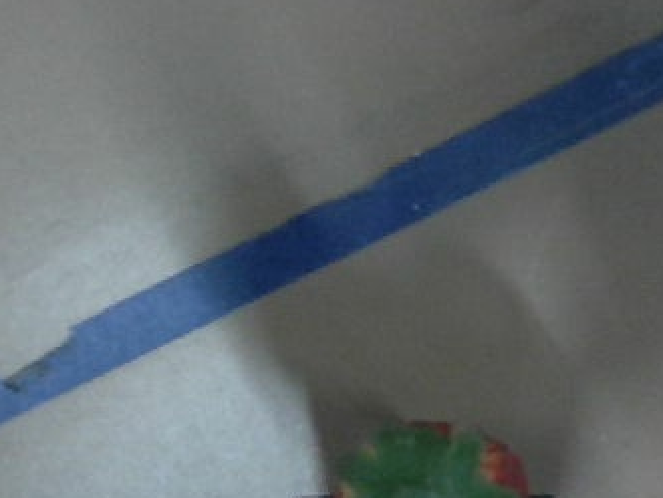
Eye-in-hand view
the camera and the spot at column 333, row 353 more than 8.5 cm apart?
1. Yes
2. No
1
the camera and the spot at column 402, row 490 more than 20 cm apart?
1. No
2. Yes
1
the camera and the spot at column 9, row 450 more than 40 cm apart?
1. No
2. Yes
1
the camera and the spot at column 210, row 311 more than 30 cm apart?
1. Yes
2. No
2
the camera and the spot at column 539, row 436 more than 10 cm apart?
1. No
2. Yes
2
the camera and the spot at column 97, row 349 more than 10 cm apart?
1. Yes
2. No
1
